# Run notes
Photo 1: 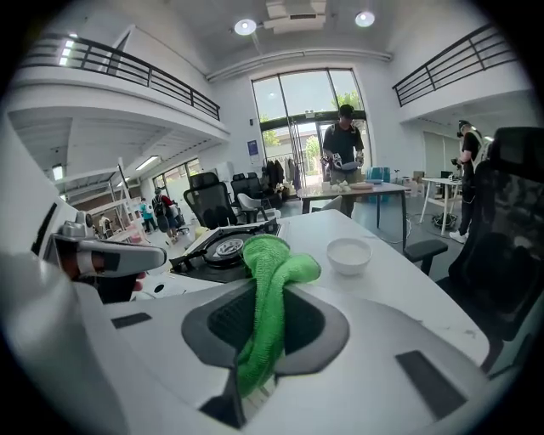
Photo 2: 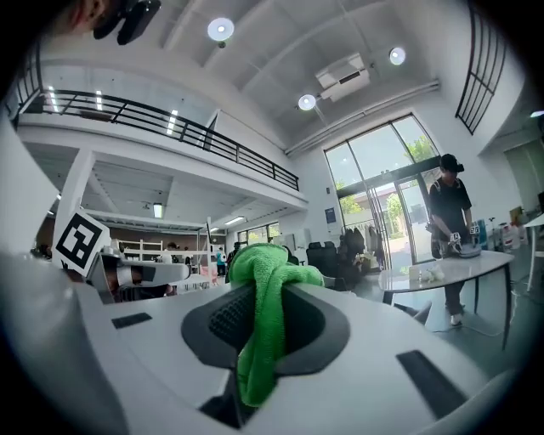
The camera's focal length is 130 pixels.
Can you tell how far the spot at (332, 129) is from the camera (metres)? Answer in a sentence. Relative to the camera, the spot at (332, 129) sits at a depth of 3.48 m.
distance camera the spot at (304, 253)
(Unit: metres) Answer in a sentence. Seen from the camera, the spot at (304, 253) lies at a depth of 3.74 m.
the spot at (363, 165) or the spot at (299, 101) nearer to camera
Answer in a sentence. Between the spot at (363, 165) and the spot at (299, 101), the one closer to the camera is the spot at (299, 101).
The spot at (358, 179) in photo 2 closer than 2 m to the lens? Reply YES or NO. NO.
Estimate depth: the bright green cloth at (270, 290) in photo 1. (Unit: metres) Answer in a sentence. Looking through the camera, the bright green cloth at (270, 290) in photo 1 is about 0.09 m away.
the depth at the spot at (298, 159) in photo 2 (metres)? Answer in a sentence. The depth of the spot at (298, 159) in photo 2 is 4.70 m.
